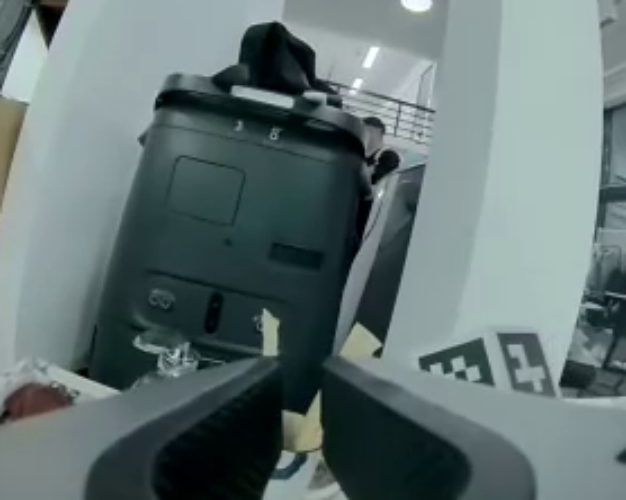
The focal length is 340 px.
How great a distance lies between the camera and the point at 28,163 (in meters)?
0.566

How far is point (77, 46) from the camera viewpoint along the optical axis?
0.548 metres

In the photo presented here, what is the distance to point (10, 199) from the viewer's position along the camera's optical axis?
57.0 centimetres

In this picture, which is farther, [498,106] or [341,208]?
[341,208]

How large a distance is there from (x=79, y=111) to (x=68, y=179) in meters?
0.156

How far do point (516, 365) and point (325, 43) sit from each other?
6328 mm

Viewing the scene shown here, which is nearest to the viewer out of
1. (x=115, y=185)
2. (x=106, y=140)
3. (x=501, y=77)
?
(x=501, y=77)

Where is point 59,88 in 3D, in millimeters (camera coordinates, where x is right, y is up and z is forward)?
(-534, 322, 555)

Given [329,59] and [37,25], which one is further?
[329,59]

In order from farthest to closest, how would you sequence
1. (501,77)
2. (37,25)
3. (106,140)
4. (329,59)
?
(329,59) → (37,25) → (106,140) → (501,77)

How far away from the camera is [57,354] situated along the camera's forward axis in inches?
29.46

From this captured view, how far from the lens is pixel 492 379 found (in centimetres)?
19.9

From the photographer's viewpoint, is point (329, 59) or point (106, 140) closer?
point (106, 140)

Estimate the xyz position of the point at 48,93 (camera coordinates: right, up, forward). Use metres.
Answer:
(-0.562, 0.314, 0.554)

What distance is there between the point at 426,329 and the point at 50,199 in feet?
2.526

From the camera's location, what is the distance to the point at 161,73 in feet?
3.037

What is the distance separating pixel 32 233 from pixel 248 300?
48.1 centimetres

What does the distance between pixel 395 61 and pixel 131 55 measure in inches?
239.68

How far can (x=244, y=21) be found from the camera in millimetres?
1664

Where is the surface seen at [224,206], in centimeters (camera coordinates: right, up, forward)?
(-18.6, 9.0, 68.7)

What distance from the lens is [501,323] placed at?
0.423 m

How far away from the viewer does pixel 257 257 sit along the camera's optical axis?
70.7cm

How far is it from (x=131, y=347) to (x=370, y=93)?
6.408m
